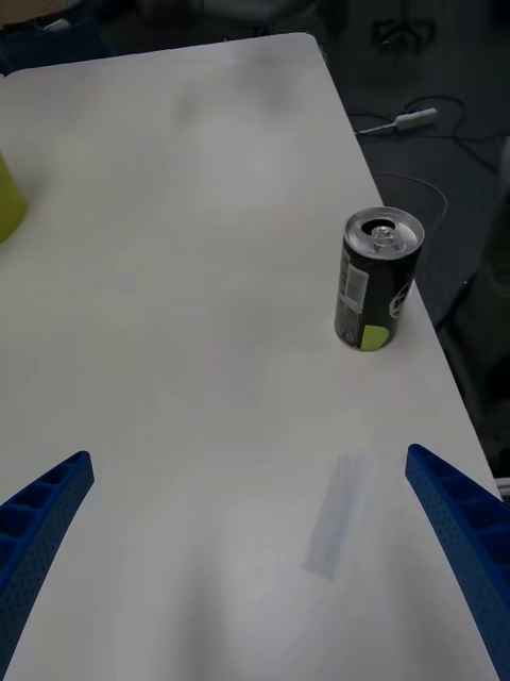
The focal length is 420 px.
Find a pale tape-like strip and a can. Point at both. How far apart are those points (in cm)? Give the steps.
Pale tape-like strip: at (340, 511), depth ≈ 27.4 cm
Can: at (377, 283), depth ≈ 28.1 cm
Gap in the image plane ≈ 15.3 cm
Depth gap = 28.1 - 27.4 = 0.7 cm
Distance = sqrt(gap in the image plane^2 + depth gap^2) = sqrt(15.3^2 + 0.7^2) = 15.3 cm
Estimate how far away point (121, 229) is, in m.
0.478
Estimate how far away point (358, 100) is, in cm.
229.1
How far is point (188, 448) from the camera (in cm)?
31.1
